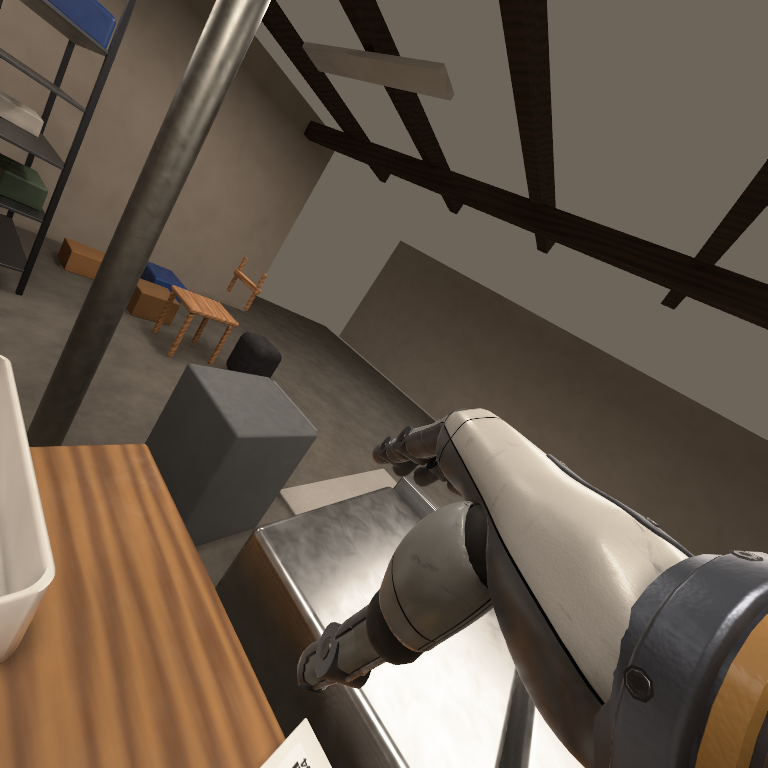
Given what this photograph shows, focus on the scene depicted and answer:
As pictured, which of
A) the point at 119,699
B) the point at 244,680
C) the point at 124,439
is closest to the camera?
the point at 119,699

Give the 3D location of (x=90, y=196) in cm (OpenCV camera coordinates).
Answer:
(-322.1, -205.8, 349.4)

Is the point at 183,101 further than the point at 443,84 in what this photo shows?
No

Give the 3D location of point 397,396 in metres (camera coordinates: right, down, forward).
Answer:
(0.301, 0.279, 7.096)

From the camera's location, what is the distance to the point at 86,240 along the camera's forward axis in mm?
3682

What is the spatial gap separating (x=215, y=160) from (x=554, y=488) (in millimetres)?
5361

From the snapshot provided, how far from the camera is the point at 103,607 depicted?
54.1 centimetres

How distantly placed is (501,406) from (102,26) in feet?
22.848

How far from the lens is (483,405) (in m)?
6.940

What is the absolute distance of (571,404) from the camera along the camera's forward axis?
6130mm

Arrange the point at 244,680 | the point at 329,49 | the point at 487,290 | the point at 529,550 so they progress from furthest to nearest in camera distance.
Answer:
the point at 487,290
the point at 329,49
the point at 244,680
the point at 529,550

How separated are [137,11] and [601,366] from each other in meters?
7.730

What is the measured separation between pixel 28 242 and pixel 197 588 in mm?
4366

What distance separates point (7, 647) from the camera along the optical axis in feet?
1.372

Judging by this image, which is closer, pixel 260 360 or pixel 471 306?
pixel 260 360

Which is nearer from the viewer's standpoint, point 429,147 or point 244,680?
point 244,680

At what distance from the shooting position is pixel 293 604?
684 mm

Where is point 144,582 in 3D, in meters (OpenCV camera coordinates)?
(-0.456, 0.378, 0.606)

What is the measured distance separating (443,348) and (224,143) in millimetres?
5397

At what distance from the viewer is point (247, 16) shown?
1.010 meters

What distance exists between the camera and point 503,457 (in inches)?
3.89

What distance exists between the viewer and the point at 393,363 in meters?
8.184

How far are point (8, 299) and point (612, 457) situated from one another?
784.2 centimetres
